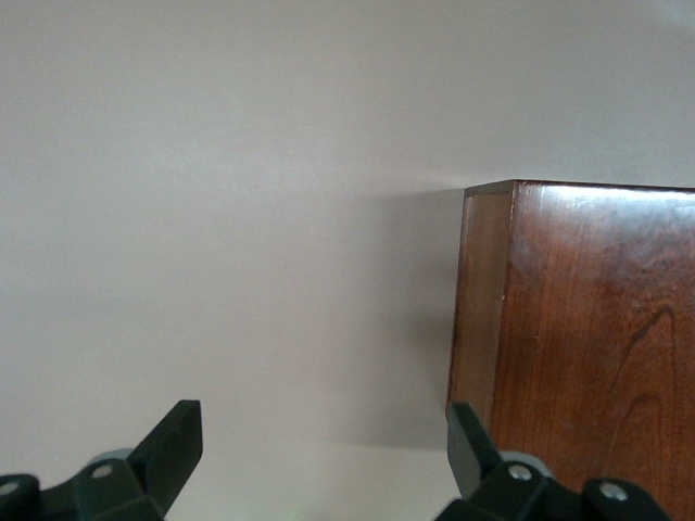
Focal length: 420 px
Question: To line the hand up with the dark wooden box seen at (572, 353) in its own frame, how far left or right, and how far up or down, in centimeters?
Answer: 22.8 right, 4.6 down

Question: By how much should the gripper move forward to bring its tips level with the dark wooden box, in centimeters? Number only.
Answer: 24.4

